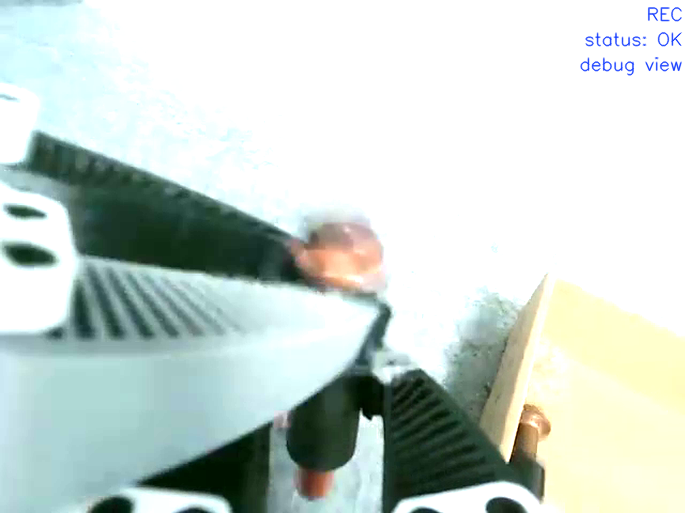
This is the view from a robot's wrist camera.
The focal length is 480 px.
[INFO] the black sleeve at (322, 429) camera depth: 116 mm
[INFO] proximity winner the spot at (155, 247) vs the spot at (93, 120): the spot at (155, 247)
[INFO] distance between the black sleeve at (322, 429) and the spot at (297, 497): 101 mm
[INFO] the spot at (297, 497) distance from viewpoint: 198 mm
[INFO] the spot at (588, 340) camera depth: 317 mm
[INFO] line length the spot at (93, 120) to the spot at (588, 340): 427 mm
